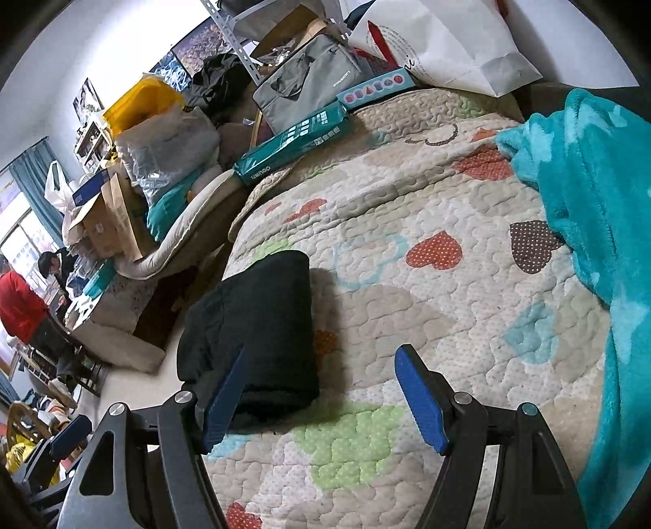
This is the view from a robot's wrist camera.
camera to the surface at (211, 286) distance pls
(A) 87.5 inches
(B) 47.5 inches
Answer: B
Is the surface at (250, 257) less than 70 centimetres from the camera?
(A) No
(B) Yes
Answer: B
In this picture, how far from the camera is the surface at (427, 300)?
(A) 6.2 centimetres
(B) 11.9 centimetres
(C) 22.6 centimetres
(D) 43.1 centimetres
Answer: C
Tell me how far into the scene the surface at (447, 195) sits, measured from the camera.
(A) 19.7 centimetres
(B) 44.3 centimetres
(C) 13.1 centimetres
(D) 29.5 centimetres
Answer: D
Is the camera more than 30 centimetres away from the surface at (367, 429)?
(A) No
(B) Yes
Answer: A
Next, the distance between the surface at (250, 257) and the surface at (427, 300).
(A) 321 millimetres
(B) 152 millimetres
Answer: A
